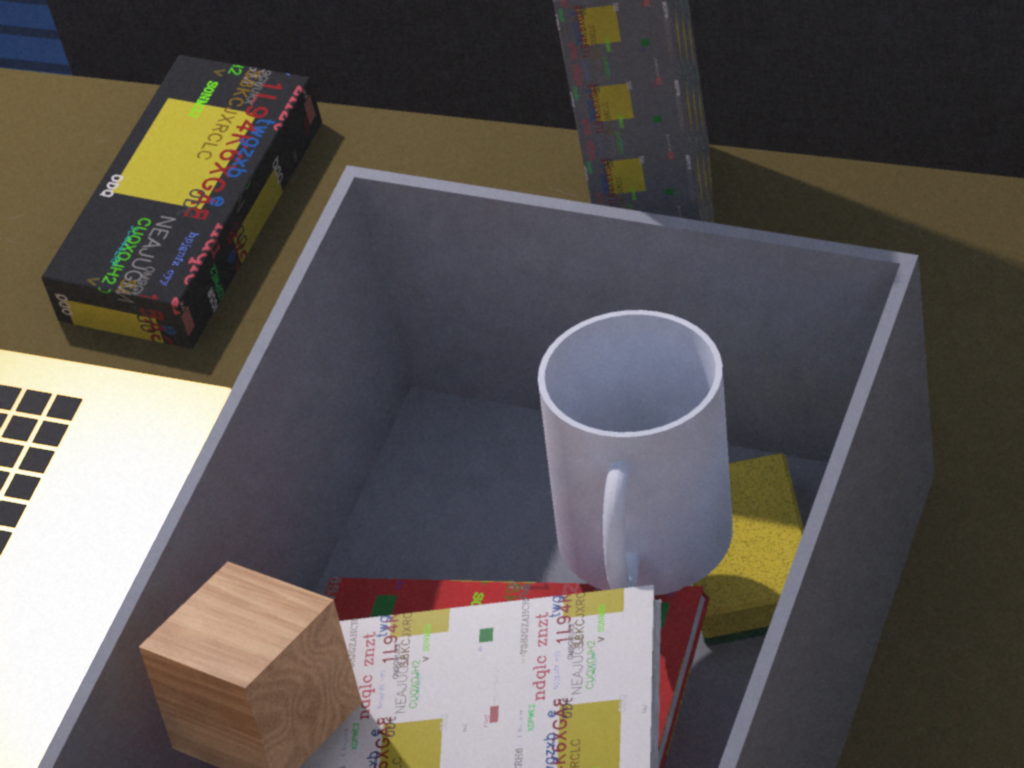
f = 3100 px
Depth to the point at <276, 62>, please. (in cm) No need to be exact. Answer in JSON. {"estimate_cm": 222}
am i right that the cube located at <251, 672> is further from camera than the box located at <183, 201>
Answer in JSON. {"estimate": false}
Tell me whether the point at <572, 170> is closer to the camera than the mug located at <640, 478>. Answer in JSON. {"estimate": false}
